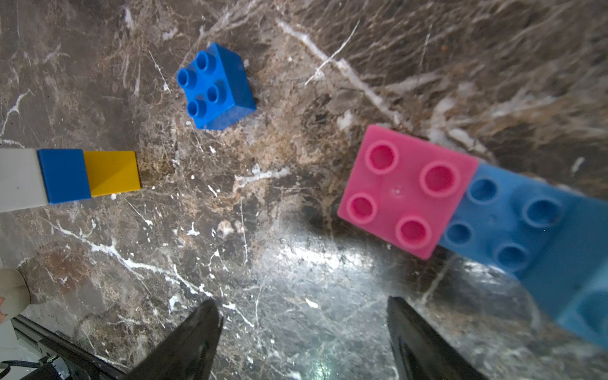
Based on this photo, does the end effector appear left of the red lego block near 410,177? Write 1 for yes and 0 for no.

1

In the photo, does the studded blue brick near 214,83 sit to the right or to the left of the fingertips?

left

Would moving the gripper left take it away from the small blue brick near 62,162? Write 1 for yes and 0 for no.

0

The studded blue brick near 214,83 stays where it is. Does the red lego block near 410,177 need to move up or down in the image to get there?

up

